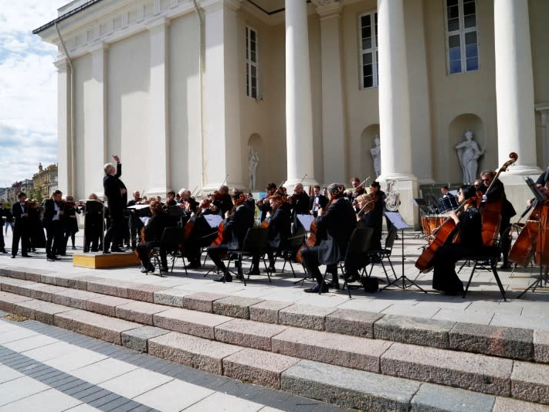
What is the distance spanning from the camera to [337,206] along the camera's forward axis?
18.3 feet

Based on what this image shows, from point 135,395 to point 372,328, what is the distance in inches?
87.7

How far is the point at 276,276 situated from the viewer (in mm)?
7426

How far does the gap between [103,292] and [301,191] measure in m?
5.00

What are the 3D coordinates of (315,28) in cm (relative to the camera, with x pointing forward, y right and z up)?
(1919, 188, 814)

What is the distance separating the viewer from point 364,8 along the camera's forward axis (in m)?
17.9

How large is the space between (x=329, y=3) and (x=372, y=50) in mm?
2823

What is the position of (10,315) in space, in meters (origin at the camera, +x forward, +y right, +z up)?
(6.71, -4.28, -1.78)

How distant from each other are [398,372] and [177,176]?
1714 centimetres

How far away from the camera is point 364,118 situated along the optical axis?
18049 mm

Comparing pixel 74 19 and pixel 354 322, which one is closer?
pixel 354 322

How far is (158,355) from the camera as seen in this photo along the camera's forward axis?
14.9ft

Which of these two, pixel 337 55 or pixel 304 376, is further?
pixel 337 55

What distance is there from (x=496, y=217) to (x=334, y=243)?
202cm

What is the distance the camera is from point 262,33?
797 inches

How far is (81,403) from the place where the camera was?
3510 millimetres

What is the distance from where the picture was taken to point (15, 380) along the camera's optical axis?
408 centimetres

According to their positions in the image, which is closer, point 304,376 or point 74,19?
point 304,376

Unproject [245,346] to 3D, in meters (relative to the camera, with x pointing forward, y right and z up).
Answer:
(4.35, -0.31, -1.47)

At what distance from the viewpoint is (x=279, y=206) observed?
7614mm

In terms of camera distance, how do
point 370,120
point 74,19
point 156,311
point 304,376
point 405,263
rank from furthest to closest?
point 74,19
point 370,120
point 405,263
point 156,311
point 304,376

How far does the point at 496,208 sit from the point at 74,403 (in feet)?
16.5

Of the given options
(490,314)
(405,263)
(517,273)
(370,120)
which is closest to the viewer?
(490,314)
